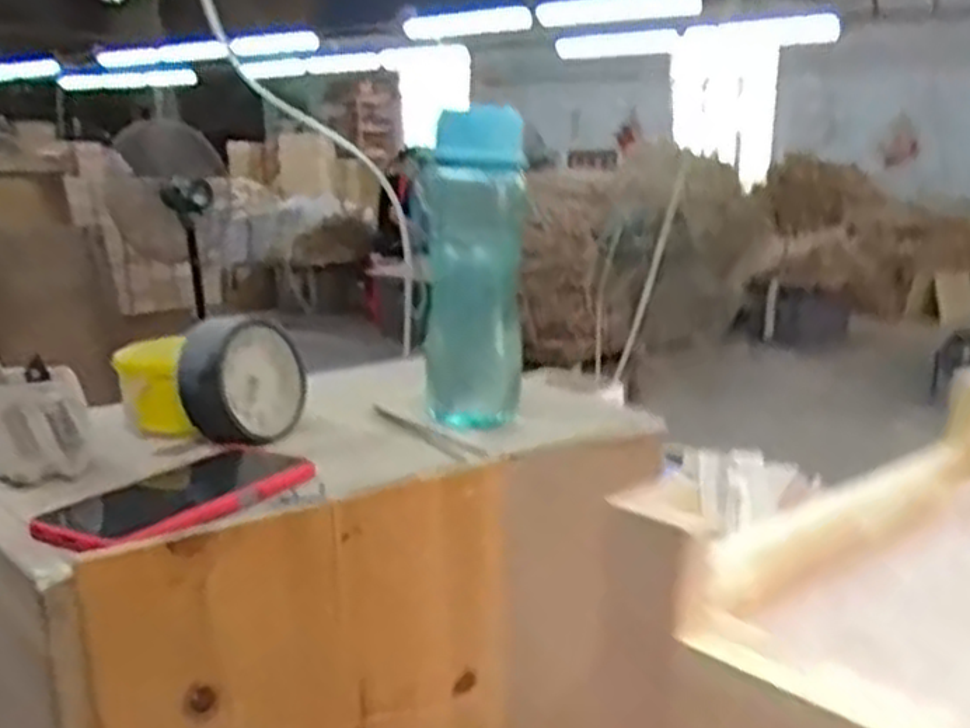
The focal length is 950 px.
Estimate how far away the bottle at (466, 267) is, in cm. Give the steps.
Endpoints: (474, 104), (474, 430)
True span: about 24.5 cm
Apparent span = 430 - 104 = 326 px
Distance from the camera = focal length * true span / apparent span = 950 * 24.5 / 326 = 71.4 cm
